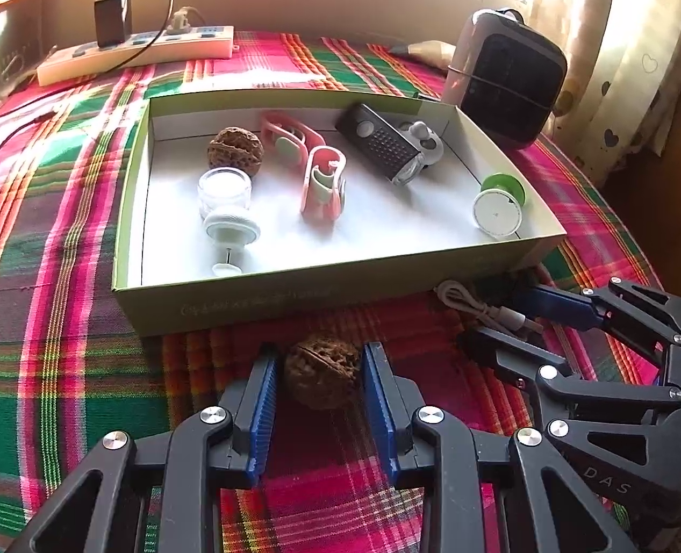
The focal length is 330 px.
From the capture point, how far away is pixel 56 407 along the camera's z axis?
3.50 inches

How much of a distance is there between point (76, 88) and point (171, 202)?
252mm

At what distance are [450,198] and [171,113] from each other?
0.195 meters

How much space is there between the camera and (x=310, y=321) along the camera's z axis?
0.463 feet

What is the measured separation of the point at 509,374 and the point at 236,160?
0.167 metres

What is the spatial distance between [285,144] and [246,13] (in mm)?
421

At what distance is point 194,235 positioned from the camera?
0.494ft

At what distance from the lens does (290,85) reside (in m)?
0.276

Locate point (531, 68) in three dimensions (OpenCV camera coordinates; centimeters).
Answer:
(18.3, -19.0, 22.6)

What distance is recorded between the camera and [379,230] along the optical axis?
0.182 meters

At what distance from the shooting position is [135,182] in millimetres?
130

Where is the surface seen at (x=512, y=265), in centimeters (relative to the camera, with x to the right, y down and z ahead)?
(10.1, -0.6, 17.6)

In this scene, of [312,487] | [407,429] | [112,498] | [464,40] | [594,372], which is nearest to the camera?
[112,498]

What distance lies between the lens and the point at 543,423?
93mm

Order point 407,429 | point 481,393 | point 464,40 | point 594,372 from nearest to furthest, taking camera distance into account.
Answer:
point 407,429, point 481,393, point 594,372, point 464,40

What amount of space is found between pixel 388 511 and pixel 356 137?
8.35 inches

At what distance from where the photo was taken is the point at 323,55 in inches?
14.18

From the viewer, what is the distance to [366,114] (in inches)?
8.16

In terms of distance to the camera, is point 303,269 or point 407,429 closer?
point 407,429

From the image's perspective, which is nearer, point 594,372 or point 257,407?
point 257,407

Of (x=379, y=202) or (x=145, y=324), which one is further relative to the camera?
(x=379, y=202)

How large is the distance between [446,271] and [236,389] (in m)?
0.106

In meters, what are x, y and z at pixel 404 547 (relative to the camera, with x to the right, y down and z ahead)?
(0.026, 0.104, 0.094)
